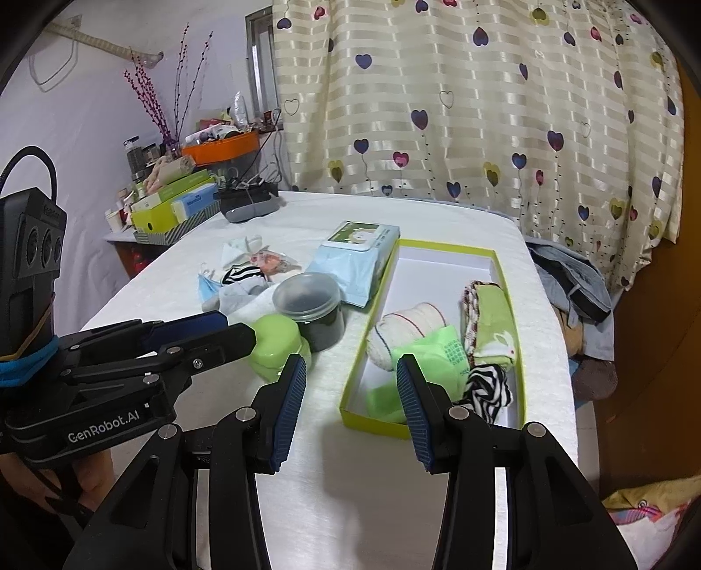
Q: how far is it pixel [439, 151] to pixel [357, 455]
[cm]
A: I'd say 75.2 cm.
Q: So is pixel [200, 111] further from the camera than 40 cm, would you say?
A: yes
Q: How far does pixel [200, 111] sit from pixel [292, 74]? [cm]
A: Estimated: 42.9 cm.
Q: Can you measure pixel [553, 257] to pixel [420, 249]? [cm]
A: 47.5 cm
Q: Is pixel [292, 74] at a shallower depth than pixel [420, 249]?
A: no
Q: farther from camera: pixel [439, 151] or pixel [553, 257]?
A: Pixel [439, 151] lies farther out.
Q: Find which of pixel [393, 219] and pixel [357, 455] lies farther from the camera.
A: That would be pixel [393, 219].
